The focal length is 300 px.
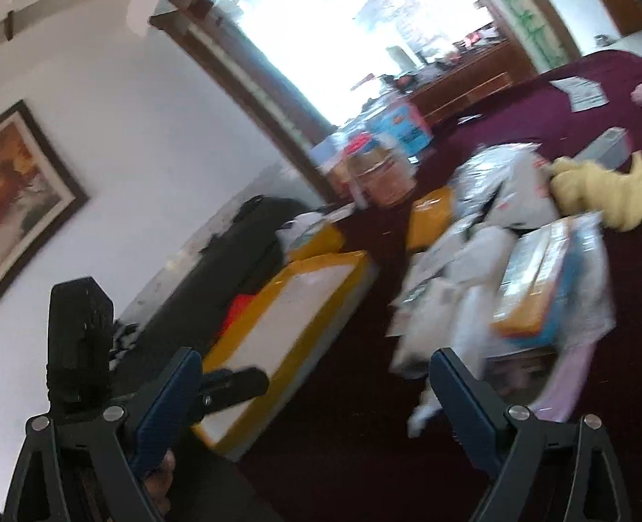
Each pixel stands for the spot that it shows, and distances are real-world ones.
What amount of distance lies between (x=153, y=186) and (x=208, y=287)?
0.662 meters

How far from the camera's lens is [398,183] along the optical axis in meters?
0.499

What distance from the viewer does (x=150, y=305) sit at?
51.65 inches

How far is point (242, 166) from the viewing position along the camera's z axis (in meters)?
1.716

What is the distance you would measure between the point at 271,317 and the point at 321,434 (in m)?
0.250

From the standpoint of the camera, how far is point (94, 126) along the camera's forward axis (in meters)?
1.187

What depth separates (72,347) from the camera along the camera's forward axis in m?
0.109

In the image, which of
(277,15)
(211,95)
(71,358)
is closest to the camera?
(71,358)

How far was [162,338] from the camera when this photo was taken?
45.68 inches

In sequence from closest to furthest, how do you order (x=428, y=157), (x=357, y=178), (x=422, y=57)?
(x=357, y=178), (x=428, y=157), (x=422, y=57)

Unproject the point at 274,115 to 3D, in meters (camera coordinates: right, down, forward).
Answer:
(-0.297, -0.936, 1.724)

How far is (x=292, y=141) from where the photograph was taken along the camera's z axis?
70.82 inches

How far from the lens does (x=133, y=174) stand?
4.388 feet

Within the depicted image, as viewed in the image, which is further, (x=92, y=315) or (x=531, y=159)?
(x=531, y=159)

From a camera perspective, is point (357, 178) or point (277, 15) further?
point (277, 15)

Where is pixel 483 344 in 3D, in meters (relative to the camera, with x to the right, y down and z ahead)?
(0.093, 0.047, 0.146)

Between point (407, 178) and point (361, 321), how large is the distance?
304 millimetres

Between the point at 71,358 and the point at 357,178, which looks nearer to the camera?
the point at 71,358

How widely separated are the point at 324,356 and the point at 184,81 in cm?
192.7

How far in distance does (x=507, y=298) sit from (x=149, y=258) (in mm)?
1572

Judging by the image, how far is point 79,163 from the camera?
3.768ft

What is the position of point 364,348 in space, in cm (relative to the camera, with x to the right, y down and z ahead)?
(4.3, 8.6, 28.2)

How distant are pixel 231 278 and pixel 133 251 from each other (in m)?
0.558
